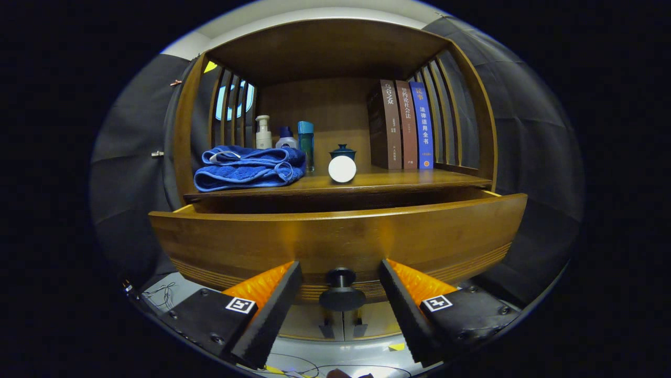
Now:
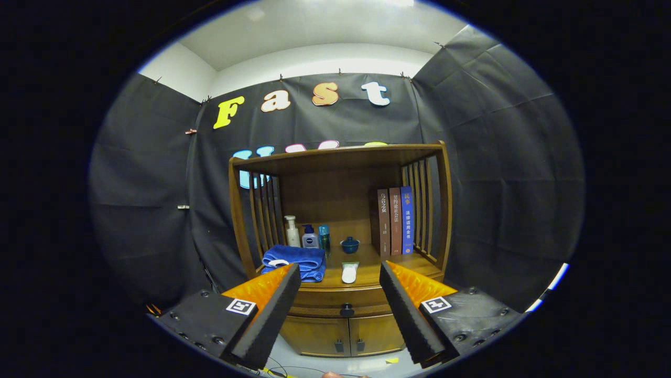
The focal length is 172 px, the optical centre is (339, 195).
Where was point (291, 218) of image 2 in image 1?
[263, 118]
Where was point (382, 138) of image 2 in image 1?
hidden
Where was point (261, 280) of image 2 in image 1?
on the gripper
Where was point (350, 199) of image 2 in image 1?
[344, 106]
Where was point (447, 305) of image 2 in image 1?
on the gripper
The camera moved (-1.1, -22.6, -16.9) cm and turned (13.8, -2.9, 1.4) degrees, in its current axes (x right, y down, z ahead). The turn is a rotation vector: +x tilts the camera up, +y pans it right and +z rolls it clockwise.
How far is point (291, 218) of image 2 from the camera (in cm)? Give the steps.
Same point in image 1: (263, 118)
Lens distortion: too large to triangulate
Depth ~ 60.0 cm
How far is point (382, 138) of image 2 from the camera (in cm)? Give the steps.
Same point in image 1: hidden, so can't triangulate
Depth ~ 105.6 cm
